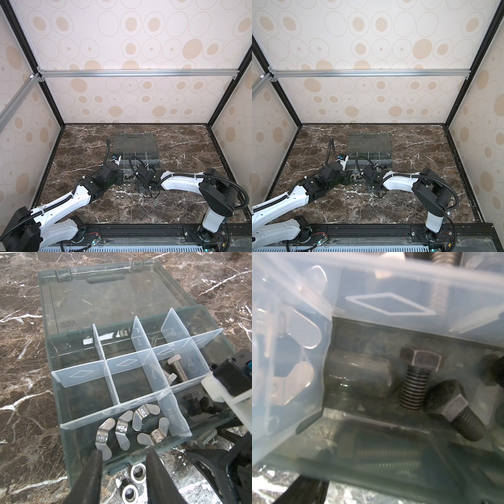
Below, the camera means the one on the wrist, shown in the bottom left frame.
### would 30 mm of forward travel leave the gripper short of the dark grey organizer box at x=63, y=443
yes

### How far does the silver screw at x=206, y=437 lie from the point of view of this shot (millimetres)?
222 mm

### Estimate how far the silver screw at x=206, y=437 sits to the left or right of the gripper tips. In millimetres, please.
130 mm right

